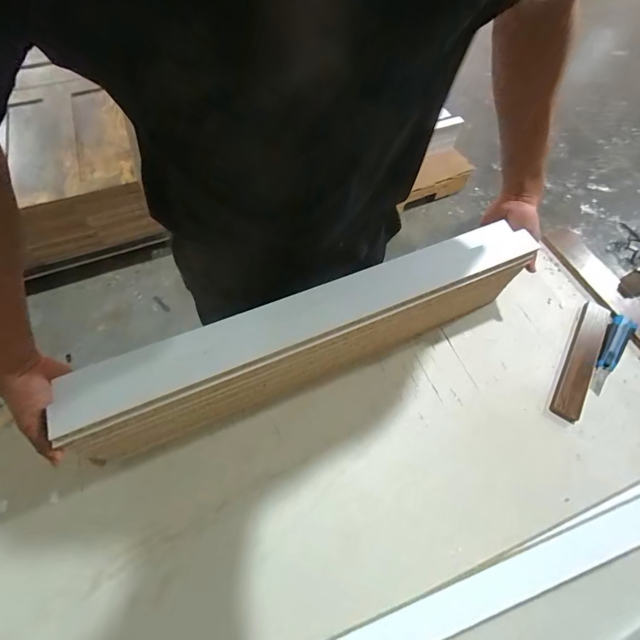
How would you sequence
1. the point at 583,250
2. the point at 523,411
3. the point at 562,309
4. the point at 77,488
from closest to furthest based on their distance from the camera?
1. the point at 77,488
2. the point at 523,411
3. the point at 562,309
4. the point at 583,250

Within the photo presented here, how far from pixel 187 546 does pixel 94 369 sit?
0.296m

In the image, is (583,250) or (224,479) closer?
(224,479)

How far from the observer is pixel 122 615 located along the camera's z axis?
449mm

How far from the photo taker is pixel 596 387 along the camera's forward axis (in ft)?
2.001

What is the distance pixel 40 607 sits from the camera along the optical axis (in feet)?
1.501

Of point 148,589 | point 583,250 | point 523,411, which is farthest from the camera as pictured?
point 583,250

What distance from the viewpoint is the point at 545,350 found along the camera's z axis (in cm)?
65.7

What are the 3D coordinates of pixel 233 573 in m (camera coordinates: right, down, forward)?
(-0.126, 0.368, 0.479)

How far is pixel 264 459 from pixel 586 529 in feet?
1.544

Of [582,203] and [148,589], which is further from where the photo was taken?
[582,203]

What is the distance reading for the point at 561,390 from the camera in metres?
0.607

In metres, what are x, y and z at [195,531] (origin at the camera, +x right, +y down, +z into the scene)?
(-0.189, 0.323, 0.503)

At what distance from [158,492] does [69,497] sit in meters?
0.137

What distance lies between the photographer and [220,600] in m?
0.463

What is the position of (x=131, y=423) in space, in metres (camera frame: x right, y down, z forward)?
(-0.254, 0.139, 0.444)

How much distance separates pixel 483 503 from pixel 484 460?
0.066 m

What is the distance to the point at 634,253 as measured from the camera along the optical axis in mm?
1784

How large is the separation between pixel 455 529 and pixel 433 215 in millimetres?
1794

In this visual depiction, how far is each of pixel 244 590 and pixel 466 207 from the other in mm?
1982

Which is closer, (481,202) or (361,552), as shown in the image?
(361,552)

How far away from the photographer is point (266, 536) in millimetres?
502

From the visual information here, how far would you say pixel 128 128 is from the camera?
4.586 ft
